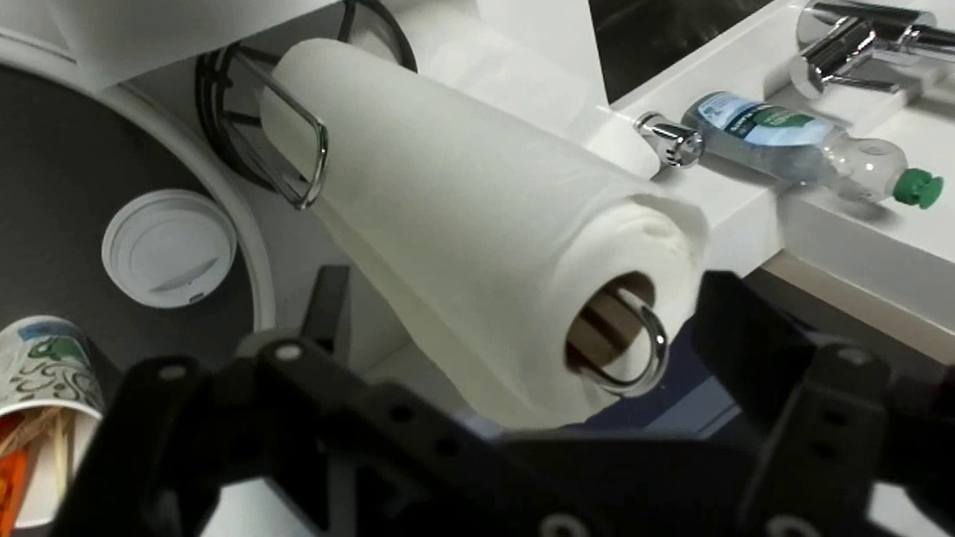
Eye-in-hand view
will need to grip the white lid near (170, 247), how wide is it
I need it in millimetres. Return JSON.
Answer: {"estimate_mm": 90}
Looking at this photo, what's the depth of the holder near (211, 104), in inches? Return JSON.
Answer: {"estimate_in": 17.6}
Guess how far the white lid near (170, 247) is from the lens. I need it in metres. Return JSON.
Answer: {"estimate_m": 0.454}
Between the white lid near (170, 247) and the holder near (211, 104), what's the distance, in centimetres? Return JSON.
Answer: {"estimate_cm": 10.5}
